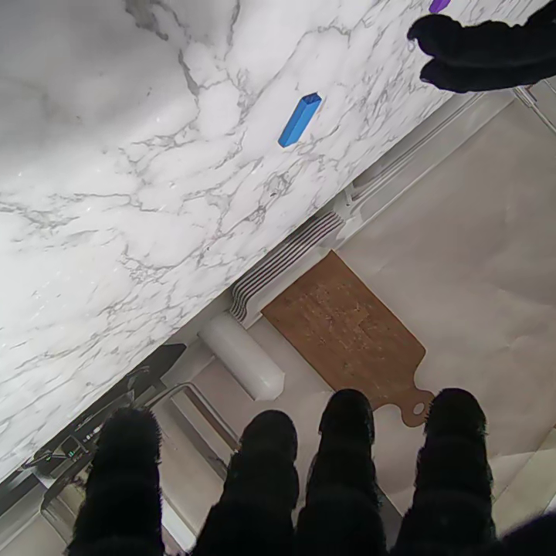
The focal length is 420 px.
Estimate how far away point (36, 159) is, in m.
0.162
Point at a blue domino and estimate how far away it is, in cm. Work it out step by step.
Location: (308, 103)
Opposite edges: (283, 146), (315, 92)
Size in the image = √((315 − 283)² + (146 − 92)²) = 63 px
True size ≈ 4.7 cm
Depth = focal length × true size ÷ size in the image = 420 × 4.7 ÷ 63 = 31.3 cm
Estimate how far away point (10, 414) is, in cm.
36.2
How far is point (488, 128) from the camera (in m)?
0.843
